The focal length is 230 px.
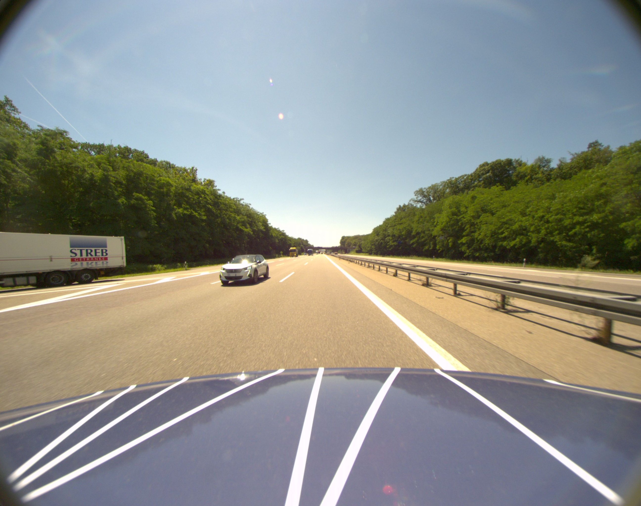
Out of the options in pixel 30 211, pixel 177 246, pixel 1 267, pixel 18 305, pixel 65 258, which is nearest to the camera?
pixel 18 305

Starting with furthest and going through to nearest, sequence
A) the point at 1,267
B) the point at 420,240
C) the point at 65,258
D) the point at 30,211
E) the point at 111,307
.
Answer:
the point at 420,240 > the point at 30,211 > the point at 65,258 > the point at 1,267 > the point at 111,307

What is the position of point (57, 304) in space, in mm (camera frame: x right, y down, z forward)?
(-10056, 1840, 8558)

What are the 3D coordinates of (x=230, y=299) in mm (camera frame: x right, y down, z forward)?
(-3441, 1645, 8482)

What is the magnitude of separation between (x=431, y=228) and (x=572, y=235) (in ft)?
79.8

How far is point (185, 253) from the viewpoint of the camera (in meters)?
38.0

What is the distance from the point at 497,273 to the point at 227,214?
46.8 m

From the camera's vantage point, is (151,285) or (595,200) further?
(595,200)

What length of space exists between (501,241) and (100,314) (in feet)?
154

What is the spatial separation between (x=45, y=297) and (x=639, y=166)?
154ft

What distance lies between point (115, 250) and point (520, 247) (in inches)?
2024

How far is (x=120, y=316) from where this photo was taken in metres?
6.45

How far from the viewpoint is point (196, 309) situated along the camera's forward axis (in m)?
7.06

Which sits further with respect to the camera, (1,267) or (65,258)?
(65,258)

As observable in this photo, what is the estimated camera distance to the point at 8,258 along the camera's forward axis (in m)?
12.5

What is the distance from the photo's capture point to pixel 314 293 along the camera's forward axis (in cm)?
912

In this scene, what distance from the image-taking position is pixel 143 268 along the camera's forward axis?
26010 mm

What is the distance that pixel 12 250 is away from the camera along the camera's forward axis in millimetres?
12604

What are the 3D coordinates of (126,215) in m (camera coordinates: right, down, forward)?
(-25.02, -5.16, 28.87)

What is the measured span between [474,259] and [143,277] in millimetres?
52974

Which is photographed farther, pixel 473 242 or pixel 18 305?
pixel 473 242

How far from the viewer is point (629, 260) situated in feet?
83.0

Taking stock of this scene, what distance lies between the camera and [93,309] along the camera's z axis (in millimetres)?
7423
